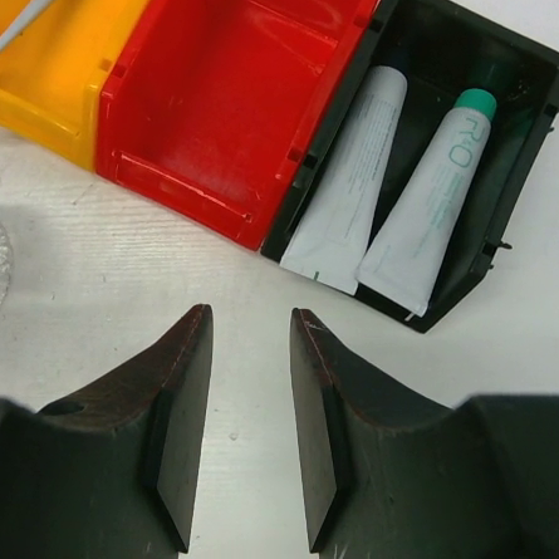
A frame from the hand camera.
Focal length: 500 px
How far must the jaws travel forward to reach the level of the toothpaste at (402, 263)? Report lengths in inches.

Still 4.4 inches.

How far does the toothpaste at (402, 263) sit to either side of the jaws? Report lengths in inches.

About 3.6 inches to the right.

